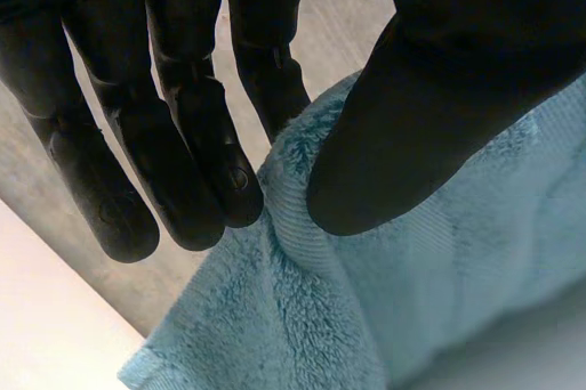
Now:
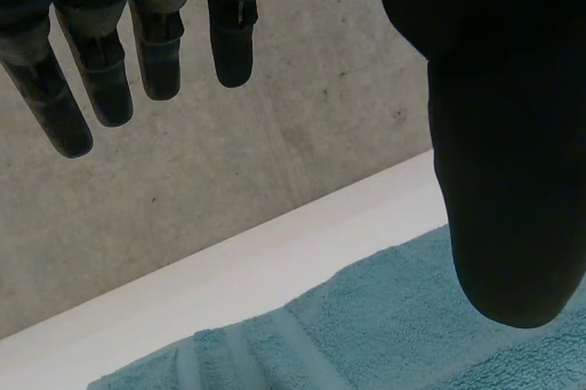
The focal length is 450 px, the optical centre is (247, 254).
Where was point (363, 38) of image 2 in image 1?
out of view
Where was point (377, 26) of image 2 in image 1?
out of view
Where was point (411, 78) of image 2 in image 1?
out of view
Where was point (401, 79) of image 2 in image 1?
out of view
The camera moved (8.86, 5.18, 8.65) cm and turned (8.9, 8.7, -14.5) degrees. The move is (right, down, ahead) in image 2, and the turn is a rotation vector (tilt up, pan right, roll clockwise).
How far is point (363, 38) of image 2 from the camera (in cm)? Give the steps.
Match in image 1: out of view, so can't triangulate
Estimated depth ≈ 69.4 cm
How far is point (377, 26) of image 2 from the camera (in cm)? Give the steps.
Match in image 1: out of view, so can't triangulate
Estimated depth ≈ 69.5 cm
